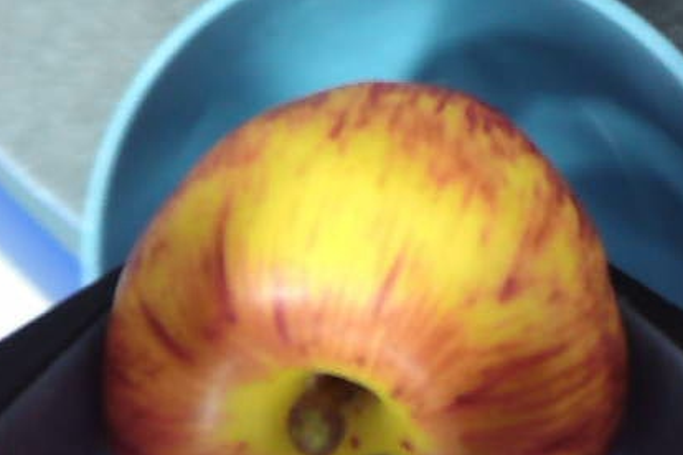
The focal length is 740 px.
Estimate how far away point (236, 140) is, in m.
0.10
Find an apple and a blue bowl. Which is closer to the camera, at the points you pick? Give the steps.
Apple: pixel (370, 281), depth ≈ 8.0 cm
Blue bowl: pixel (484, 20), depth ≈ 14.9 cm
Comparison: 8.0 < 14.9
Closer: apple
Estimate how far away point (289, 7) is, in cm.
14.5
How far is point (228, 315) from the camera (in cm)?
8.2
